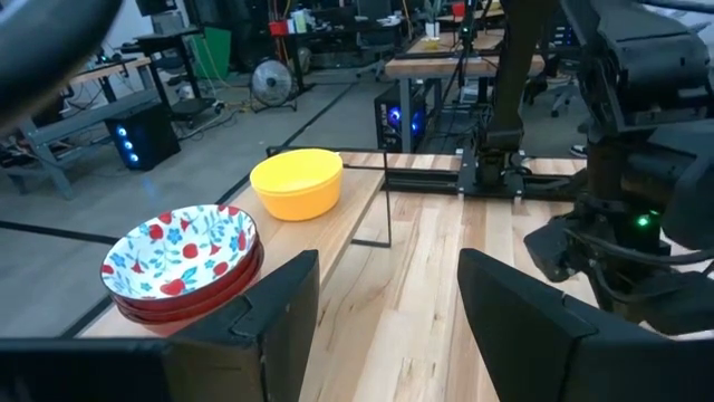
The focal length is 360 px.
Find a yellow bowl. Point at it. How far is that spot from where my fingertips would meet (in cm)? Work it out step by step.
Where the fingertips would meet: at (392, 267), depth ≈ 11.0 cm
Yellow bowl: at (308, 200), depth ≈ 43.1 cm
Ahead = object depth - fingertip depth = 43.1 - 11.0 = 32.1 cm
Right of the fingertips ≈ -7.1 cm
Down from the fingertips ≈ -2.4 cm
Distance = √(ahead² + right² + down²) = √(32.1² + (-7.1)² + (-2.4)²) = 33.0 cm
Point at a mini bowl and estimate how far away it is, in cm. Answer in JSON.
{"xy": [170, 261], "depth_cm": 33.4}
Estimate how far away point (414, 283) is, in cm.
54.8
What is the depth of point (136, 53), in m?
3.522
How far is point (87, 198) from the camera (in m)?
2.823
